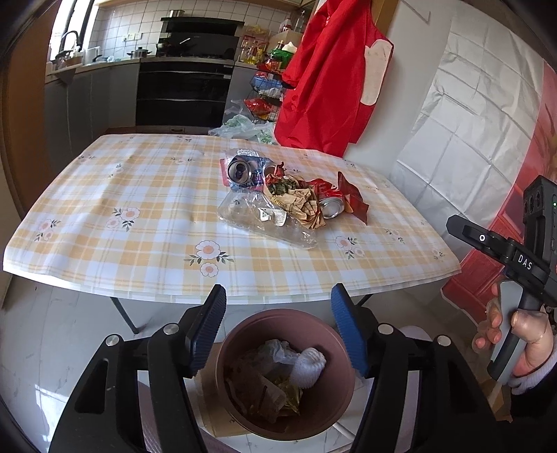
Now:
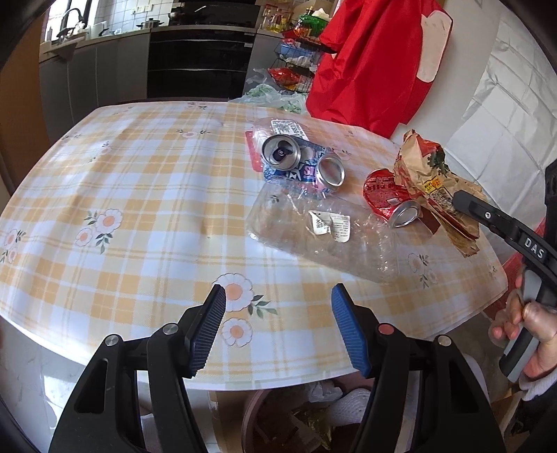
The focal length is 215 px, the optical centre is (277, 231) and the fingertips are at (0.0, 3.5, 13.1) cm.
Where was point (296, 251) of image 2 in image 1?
[248, 230]
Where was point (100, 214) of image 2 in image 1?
[124, 210]
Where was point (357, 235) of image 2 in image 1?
[291, 222]
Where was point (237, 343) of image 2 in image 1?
[209, 275]
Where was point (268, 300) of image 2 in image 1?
[228, 254]
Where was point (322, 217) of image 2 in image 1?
[267, 211]
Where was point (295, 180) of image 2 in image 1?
[250, 189]
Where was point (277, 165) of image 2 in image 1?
[237, 181]
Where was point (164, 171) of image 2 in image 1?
[165, 185]
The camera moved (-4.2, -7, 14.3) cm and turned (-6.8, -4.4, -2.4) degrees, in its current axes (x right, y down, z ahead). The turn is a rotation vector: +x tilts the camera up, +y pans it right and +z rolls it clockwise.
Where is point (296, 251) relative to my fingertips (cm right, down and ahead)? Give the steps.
In image 1: (248, 230)
Lens distortion: small
Without the rotation = (248, 230) rotated by (6.8, 4.4, 2.4) degrees = (265, 204)
Disparity in y = 204 - 251 = -47 px
Pixels from centre = 204 - 231 = -27 px
Depth = (focal length × move down - pixels from centre × move ahead) / disparity = (215 × (-7) - (-27) × 14.3) / (-47) = (-1505 - (-386.1)) / (-47) = -1118.9 / (-47) = 23.8 cm
Right of the camera = (x - centre x) × depth / focal length = (296 - 277) × 23.8 / 215 = 2.1 cm
Down from the camera = (y - centre y) × depth / focal length = (251 - 231) × 23.8 / 215 = 2.2 cm
Offset = (right, down, depth) - fingertips = (2.1, 2.2, 23.8) - (0.0, 3.5, 13.1) = (2.1, -1.3, 10.7) cm
Between the fingers? no
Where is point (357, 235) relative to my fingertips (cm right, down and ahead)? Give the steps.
In image 1: (291, 222)
Lens distortion: too large to triangulate
Depth by eye ≈ 27.8 cm
Right of the camera ≈ 11.0 cm
Down from the camera ≈ 0.5 cm
Offset = (right, down, depth) - fingertips = (11.0, 0.5, 27.8) - (0.0, 3.5, 13.1) = (11.0, -3.0, 14.7) cm
Between the fingers? no
